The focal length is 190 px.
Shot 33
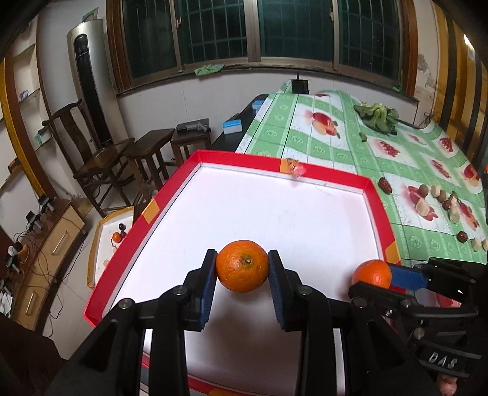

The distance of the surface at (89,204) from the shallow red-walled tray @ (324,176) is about 1902 mm.
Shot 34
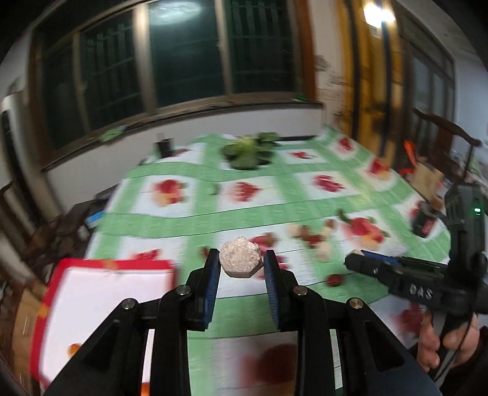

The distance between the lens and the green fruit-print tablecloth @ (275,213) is 367 mm.
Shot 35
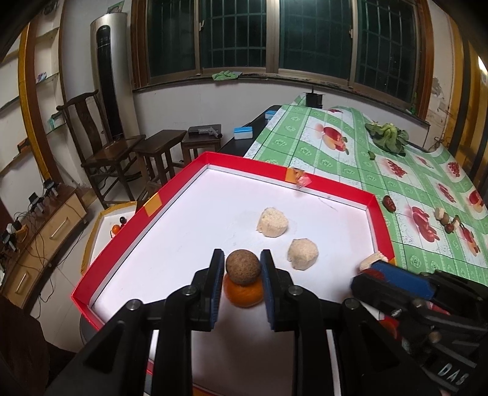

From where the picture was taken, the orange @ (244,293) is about 115 mm away.
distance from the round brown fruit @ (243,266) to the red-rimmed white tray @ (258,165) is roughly 179 mm
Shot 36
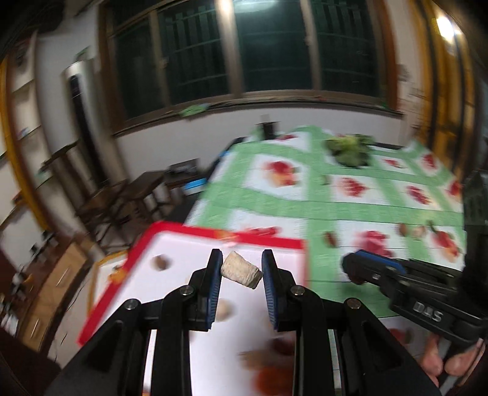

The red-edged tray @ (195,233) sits 309 mm from the camera.
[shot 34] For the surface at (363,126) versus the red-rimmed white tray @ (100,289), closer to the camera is the red-rimmed white tray @ (100,289).
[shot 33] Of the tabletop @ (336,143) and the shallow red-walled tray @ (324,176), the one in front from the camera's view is the shallow red-walled tray.
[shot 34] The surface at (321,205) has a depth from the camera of 373 mm.
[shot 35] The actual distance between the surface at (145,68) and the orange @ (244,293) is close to 2087 mm.
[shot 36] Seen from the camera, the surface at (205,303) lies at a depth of 73 mm.
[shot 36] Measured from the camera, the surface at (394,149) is 586 mm away.
